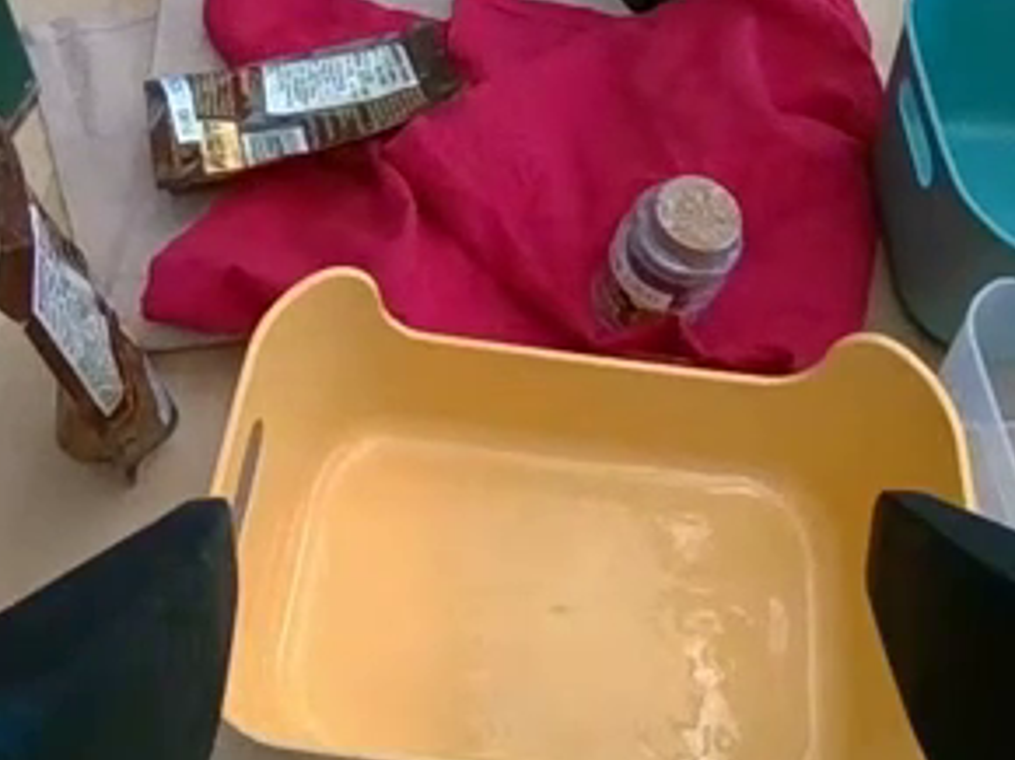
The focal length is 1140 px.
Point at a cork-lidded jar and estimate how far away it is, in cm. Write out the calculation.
Pixel: (666, 257)
Endpoints: (630, 326), (713, 180)
Size in the image = sqrt((713 - 630)^2 + (326 - 180)^2) = 168 px
Actual size ≈ 5.8 cm
Distance = focal length * actual size / size in the image = 1140 * 5.8 / 168 = 39.4 cm
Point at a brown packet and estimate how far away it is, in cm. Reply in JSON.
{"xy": [306, 106], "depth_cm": 45.0}
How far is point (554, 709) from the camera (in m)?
0.357
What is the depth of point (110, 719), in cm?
7.7
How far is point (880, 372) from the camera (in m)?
0.344
